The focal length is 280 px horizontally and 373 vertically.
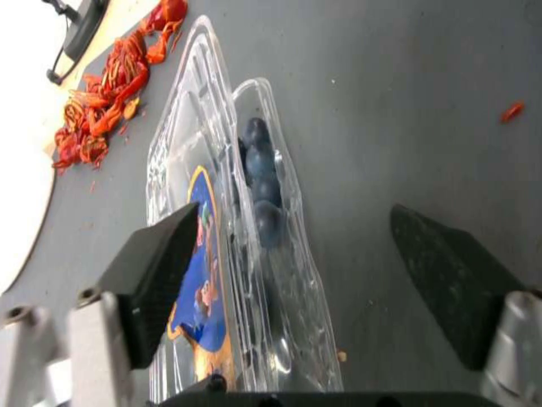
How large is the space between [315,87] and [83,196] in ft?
1.104

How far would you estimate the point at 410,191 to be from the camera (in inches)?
5.19

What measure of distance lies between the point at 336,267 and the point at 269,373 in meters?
0.055

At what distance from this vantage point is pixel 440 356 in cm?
10.9

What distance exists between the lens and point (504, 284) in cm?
7.9

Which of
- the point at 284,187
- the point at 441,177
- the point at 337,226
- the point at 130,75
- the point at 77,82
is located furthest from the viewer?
the point at 77,82

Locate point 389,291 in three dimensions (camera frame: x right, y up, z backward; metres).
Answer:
(0.053, -0.029, -0.126)

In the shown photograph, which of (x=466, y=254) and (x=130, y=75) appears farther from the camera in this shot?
(x=130, y=75)

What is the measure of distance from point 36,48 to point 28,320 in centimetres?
113.8

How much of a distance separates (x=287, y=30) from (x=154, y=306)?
0.629ft

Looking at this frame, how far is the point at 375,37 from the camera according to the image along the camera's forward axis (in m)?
0.169

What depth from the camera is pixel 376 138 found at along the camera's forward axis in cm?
15.0

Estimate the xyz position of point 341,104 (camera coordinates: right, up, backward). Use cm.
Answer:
(4.2, 4.7, -16.9)

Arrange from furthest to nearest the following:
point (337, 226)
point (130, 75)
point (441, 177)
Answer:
point (130, 75) → point (337, 226) → point (441, 177)

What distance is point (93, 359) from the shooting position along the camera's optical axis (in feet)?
0.216

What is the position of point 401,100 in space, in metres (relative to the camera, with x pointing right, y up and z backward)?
(0.069, 0.043, -0.147)

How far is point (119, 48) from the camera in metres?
0.370

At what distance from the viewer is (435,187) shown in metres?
0.126

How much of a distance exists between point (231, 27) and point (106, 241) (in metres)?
0.213

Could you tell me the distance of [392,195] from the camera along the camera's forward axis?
13.6 cm

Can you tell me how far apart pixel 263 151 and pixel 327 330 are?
0.288 feet

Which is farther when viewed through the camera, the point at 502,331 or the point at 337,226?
the point at 337,226
